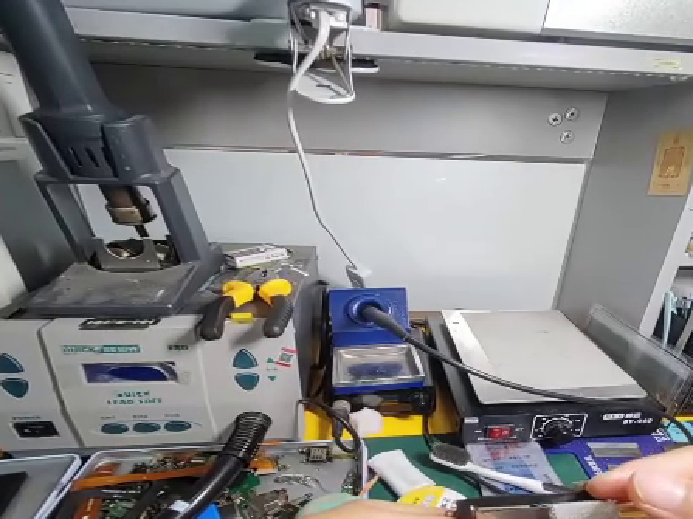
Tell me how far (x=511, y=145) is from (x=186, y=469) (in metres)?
0.475

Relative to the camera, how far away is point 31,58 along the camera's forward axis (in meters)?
0.304

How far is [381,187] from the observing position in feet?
2.046

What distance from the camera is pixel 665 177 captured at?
1.235 ft

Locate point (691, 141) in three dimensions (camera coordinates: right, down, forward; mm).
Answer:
(255, -116, 351)

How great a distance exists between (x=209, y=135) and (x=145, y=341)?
258 millimetres

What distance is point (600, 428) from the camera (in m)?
0.330

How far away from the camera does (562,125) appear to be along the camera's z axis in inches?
19.53

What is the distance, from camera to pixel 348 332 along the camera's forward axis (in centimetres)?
42.4

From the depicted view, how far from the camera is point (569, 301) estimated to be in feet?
1.822

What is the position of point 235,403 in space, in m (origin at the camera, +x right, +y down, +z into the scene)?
(-0.072, 0.126, 0.327)

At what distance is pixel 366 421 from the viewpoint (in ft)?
1.220

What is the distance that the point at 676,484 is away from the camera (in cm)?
12.1

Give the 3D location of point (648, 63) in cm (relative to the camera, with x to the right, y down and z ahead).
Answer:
(19.2, -16.3, 31.5)
